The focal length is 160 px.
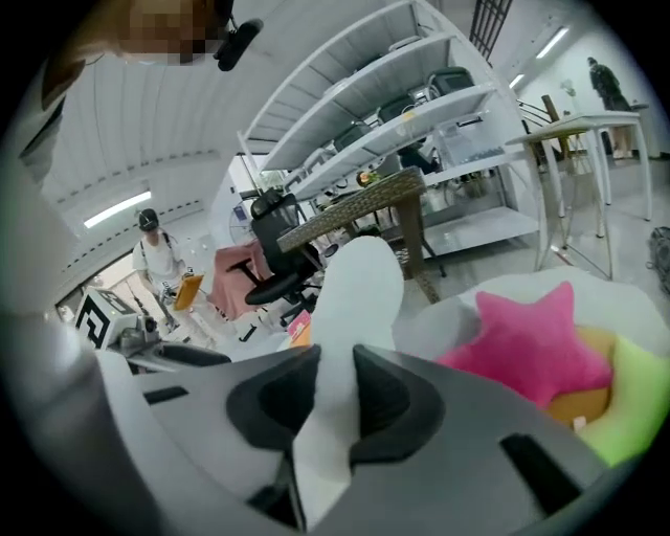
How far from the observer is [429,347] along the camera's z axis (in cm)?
38.2

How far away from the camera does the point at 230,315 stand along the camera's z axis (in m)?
1.34

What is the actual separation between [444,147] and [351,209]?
106.4cm

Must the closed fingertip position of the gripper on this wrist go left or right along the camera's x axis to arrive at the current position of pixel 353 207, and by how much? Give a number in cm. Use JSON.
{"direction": "right", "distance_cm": 4.9}

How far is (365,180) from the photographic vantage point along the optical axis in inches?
31.97

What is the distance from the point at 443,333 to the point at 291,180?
1728 millimetres

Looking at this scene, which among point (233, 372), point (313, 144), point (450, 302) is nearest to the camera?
point (233, 372)

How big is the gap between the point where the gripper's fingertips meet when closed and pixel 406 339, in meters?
0.44

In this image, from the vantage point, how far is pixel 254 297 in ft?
3.11

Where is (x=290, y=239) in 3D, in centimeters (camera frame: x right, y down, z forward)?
(-20.1, -11.0, 63.1)

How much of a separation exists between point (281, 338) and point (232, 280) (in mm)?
862

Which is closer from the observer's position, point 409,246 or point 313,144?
point 409,246

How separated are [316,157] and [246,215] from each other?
4.14m

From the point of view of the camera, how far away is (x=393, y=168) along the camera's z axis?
4.839ft

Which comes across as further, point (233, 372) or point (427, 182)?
point (427, 182)

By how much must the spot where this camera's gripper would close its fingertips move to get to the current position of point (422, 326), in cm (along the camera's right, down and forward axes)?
(27.1, 13.8, 34.1)

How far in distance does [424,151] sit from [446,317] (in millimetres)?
1948

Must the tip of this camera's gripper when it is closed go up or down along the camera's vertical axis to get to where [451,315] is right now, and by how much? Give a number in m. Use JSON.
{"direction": "down", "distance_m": 0.101}

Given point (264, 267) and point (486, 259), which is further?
point (264, 267)

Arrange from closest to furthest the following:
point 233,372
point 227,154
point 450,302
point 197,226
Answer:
point 233,372, point 450,302, point 227,154, point 197,226

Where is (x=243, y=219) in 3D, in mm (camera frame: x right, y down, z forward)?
(-2885, -1406, 4233)

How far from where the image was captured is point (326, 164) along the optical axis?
105.6 centimetres

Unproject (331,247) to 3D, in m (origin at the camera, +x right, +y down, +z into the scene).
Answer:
(-0.078, -0.184, 1.576)

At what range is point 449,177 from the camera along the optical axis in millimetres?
741

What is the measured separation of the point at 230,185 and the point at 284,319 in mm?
4904

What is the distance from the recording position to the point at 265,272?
1423 millimetres

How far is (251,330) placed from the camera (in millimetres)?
1008
